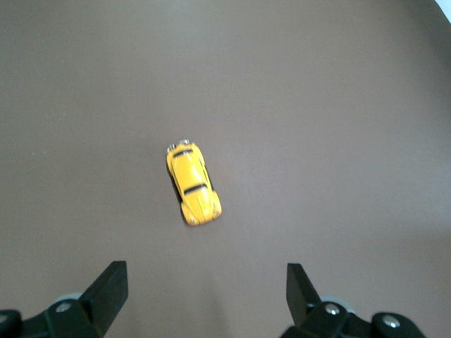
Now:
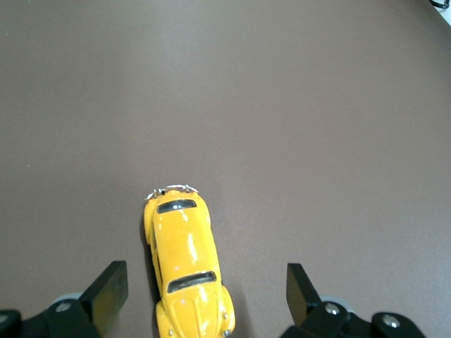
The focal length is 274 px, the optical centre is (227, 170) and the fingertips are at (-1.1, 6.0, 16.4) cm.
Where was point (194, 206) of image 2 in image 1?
[193, 152]
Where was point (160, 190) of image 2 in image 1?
[173, 145]
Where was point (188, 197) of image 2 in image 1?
[189, 147]
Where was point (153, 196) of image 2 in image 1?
[170, 150]
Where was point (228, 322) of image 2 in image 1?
[216, 206]
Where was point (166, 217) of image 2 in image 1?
[178, 159]
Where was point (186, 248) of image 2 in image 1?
[191, 173]
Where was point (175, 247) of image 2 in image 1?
[185, 173]
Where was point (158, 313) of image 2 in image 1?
[182, 206]
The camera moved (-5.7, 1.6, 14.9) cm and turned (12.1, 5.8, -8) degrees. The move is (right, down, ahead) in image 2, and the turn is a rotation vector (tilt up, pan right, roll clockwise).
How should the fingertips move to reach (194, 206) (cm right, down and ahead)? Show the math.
Match in image 1: (193, 152)
Lens distortion: small
Without the rotation = (193, 152) rotated by (-12.1, -5.8, 8) degrees = (163, 204)
Parallax in x = 163 - 194 = -31 px
Pixels from centre = 163 - 227 = -64 px
Depth = (focal length * move right - pixels from centre * move ahead) / parallax = (274 * (-5.7) - (-64) * 14.9) / (-31) = (-1561.8 - (-953.6)) / (-31) = -608.2 / (-31) = 19.6 cm
Right of the camera = (x - centre x) * depth / focal length = (194 - 227) * 19.6 / 274 = -2.4 cm
Down from the camera = (y - centre y) * depth / focal length = (206 - 170) * 19.6 / 274 = 2.6 cm
From the fingertips = (right, down, depth) - fingertips = (-2.4, 2.6, 19.6) - (-1.1, 6.0, 16.4) = (-1.3, -3.4, 3.2) cm
Between the fingers? no
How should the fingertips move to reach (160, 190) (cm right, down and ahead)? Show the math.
Match in image 1: (173, 145)
Lens distortion: small
Without the rotation = (173, 145) rotated by (-12.1, -5.8, 8) degrees = (144, 194)
Parallax in x = 144 - 160 = -16 px
Pixels from centre = 144 - 227 = -83 px
Depth = (focal length * move right - pixels from centre * move ahead) / parallax = (274 * (-5.7) - (-83) * 14.9) / (-16) = (-1561.8 - (-1236.7)) / (-16) = -325.1 / (-16) = 20.3 cm
Right of the camera = (x - centre x) * depth / focal length = (160 - 227) * 20.3 / 274 = -5.0 cm
Down from the camera = (y - centre y) * depth / focal length = (190 - 170) * 20.3 / 274 = 1.5 cm
From the fingertips = (right, down, depth) - fingertips = (-5.0, 1.5, 20.3) - (-1.1, 6.0, 16.4) = (-3.9, -4.5, 3.9) cm
Between the fingers? no
